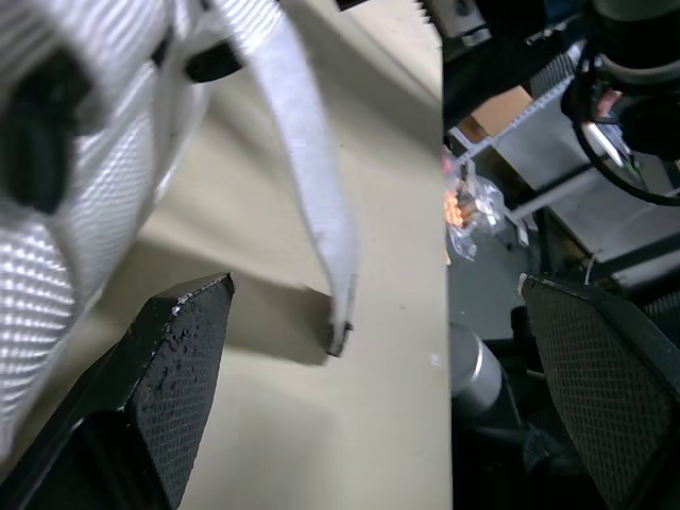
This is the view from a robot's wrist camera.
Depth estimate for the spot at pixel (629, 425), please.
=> 65 mm
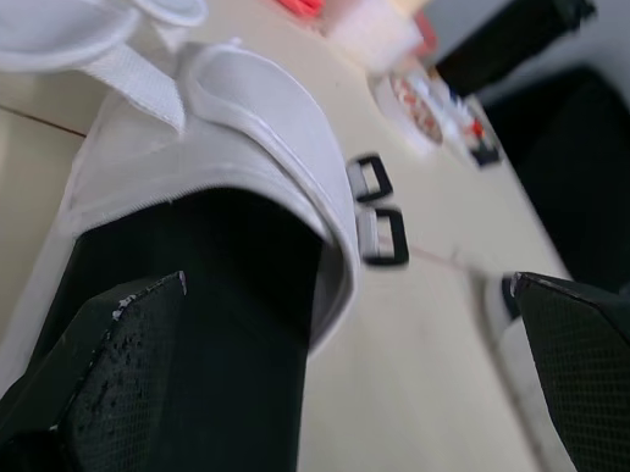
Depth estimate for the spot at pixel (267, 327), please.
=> 159 mm
